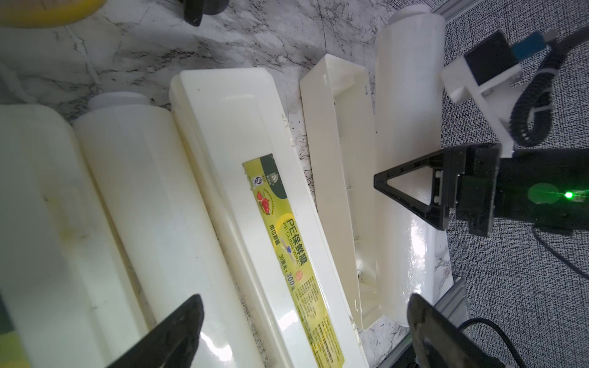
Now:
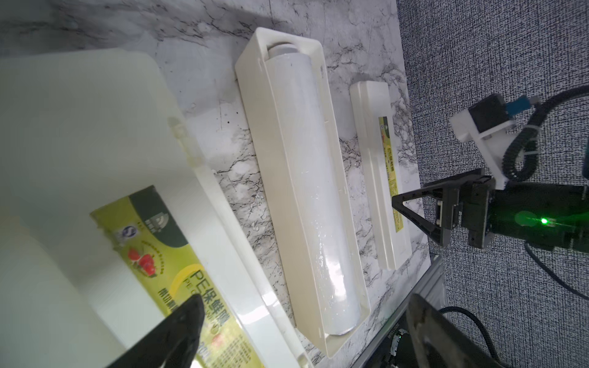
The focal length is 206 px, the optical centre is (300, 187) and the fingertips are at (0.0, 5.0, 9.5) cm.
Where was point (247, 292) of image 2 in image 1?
[319, 247]
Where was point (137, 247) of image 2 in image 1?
[261, 192]
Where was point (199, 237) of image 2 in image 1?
[293, 196]
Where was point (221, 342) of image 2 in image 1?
[301, 278]
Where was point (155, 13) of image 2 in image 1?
[253, 48]
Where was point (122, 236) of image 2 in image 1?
[255, 182]
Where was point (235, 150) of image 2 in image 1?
[297, 150]
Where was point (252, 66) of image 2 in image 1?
[316, 83]
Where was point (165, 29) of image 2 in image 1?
[258, 59]
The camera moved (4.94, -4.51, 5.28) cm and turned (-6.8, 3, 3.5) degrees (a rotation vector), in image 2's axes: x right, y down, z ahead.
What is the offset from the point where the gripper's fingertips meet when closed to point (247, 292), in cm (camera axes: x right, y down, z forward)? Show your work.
Same point in image 1: (319, 247)
Lens distortion: small
Corrected for the turn = (319, 247) rotated by (6.8, -3, -3.5) degrees = (311, 220)
Shift in y = 220 − 292 = -72 px
Pixels from centre = 220 − 187 = 33 px
Depth = (focal length × move down − pixels from centre × move ahead) / shift = (206 × (-4.51) − 33 × 5.28) / (-72) = (-929.06 − 174.24) / (-72) = -1103.3 / (-72) = 15.3 cm
Right of the camera ≈ -3.9 cm
Down from the camera ≈ 7.3 cm
From the fingertips = (right, down, depth) − fingertips = (-3.9, 7.3, 15.3) − (0.0, 5.0, 9.5) = (-3.9, 2.3, 5.8) cm
Between the fingers? no
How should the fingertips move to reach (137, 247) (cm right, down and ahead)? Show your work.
Same point in image 1: (261, 192)
Lens distortion: small
Corrected for the turn = (261, 192) rotated by (6.8, -3, -3.5) degrees = (249, 170)
Shift in x = 249 − 137 = 112 px
Pixels from centre = 249 − 300 = -51 px
Depth = (focal length × move right − pixels from centre × move ahead) / shift = (206 × 4.94 − (-51) × 5.28) / 112 = (1017.64 − (-269.28)) / 112 = 1286.92 / 112 = 11.5 cm
Right of the camera ≈ -9.2 cm
Down from the camera ≈ 3.1 cm
From the fingertips = (right, down, depth) − fingertips = (-9.2, 3.1, 11.5) − (0.0, 5.0, 9.5) = (-9.2, -1.9, 2.0) cm
Between the fingers? no
